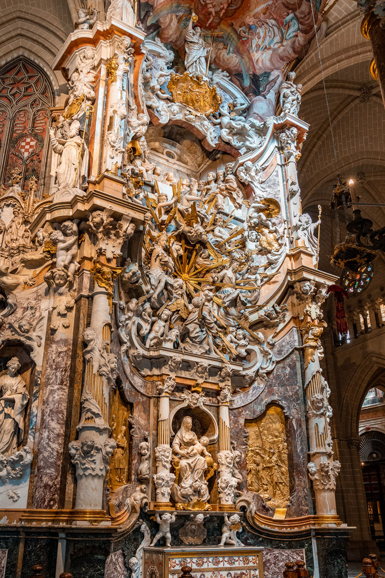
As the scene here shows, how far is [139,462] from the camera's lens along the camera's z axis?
8.83 m

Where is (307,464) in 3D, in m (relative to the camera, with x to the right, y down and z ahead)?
(2.21, 3.38, 10.38)

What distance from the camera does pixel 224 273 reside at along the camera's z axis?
11325 millimetres

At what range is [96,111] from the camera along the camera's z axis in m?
9.50

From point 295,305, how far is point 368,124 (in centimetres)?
895

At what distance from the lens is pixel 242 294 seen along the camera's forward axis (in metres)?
11.5

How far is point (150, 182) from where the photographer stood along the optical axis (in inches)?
432

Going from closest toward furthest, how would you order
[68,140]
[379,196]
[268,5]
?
[68,140], [268,5], [379,196]

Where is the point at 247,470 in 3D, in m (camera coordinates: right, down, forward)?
(1.05, 3.50, 10.35)

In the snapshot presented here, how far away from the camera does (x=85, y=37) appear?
399 inches

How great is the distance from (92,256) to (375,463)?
2179 cm

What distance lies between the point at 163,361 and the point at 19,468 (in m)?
3.13

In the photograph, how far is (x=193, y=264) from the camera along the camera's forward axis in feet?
36.5

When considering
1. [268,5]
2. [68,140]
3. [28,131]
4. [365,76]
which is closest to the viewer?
[68,140]

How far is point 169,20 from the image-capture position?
40.9 ft

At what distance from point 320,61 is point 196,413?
10354 millimetres

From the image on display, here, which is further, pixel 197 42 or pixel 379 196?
pixel 379 196

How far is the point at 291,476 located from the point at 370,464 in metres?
17.2

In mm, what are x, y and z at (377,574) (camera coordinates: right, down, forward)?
(2944, 4558, 8625)

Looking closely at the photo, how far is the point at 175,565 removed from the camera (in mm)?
7763

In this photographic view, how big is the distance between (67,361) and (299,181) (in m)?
12.9

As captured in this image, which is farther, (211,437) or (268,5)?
(268,5)

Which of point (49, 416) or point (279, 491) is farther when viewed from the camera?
point (279, 491)
